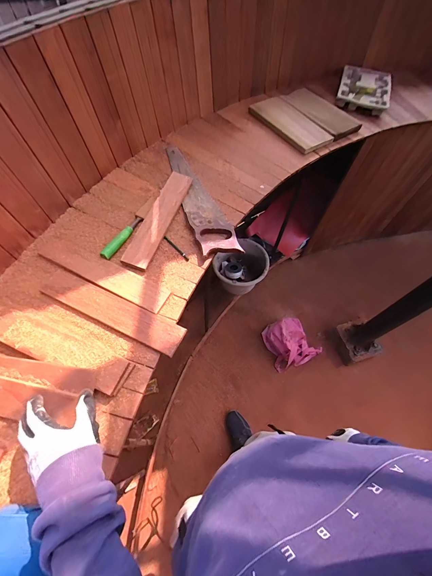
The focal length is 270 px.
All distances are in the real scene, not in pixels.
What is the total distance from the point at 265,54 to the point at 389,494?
4.290 ft

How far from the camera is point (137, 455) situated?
44.90 inches

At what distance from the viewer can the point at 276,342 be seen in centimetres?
134.5

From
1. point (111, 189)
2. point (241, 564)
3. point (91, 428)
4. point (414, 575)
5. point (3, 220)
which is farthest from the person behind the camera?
point (111, 189)

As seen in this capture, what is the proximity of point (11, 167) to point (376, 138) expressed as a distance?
1.196 m

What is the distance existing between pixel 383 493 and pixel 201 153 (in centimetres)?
91.7

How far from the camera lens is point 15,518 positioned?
0.356 meters

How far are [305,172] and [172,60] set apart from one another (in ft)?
2.465

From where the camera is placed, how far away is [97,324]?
1.878ft

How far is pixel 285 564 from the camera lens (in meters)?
0.186

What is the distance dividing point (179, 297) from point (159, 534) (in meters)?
1.027

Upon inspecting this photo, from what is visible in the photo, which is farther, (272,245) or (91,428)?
(272,245)

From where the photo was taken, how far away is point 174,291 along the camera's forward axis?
0.624 m

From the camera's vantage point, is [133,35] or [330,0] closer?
[133,35]

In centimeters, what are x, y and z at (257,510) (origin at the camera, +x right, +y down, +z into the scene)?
(4.0, 21.3, 25.8)

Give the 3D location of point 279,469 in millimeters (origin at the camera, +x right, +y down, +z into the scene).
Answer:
(71, 205, 304)

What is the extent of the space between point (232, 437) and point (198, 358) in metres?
0.384

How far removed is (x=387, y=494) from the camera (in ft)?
0.694

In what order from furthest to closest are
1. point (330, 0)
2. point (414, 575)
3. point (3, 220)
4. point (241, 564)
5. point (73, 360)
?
point (330, 0), point (3, 220), point (73, 360), point (241, 564), point (414, 575)

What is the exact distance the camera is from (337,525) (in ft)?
0.669

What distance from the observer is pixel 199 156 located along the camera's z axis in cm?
87.4

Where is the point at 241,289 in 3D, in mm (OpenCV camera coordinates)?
(137, 8, 1415)

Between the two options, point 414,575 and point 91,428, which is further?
point 91,428
